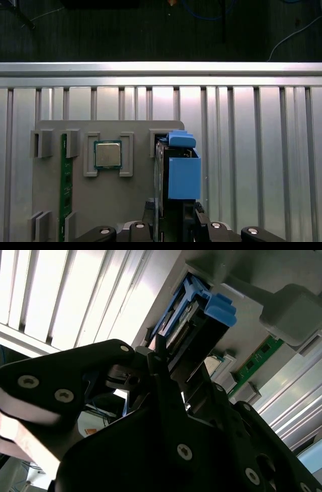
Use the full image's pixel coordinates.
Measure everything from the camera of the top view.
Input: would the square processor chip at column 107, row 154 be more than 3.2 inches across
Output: no
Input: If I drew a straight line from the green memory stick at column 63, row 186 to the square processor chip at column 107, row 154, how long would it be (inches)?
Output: 2.6
